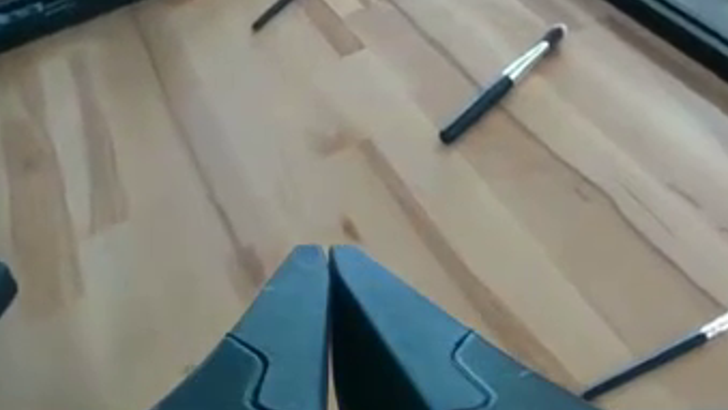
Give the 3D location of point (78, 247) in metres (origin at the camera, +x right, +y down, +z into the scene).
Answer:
(-0.198, 0.030, 0.465)

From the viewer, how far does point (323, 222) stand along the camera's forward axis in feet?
1.51

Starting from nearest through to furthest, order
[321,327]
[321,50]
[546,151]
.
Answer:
[321,327], [546,151], [321,50]

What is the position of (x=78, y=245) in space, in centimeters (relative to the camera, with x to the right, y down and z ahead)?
(-19.9, 2.9, 46.6)

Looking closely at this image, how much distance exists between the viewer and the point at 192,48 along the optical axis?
1.979ft

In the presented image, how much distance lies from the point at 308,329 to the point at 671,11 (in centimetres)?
54.1

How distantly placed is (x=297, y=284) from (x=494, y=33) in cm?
51.1

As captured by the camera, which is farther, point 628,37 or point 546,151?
point 628,37

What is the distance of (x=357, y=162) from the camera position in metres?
0.49

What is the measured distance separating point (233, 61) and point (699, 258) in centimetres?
37.1

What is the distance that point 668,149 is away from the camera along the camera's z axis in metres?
0.47

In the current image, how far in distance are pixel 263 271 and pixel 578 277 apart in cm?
18.5

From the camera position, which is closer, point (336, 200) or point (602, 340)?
point (602, 340)

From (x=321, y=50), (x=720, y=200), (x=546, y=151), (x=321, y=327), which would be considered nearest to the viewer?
(x=321, y=327)

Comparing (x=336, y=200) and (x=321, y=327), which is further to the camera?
(x=336, y=200)

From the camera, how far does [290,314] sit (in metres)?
0.08

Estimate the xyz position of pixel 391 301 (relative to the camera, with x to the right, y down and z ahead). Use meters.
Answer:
(0.003, 0.011, 0.086)

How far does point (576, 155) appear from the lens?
0.47 meters

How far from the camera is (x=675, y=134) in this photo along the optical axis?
0.48 meters

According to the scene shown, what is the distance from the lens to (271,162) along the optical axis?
0.50 metres

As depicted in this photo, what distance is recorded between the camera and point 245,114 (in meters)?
0.54

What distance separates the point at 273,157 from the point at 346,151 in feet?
0.17

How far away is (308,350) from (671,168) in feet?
1.43
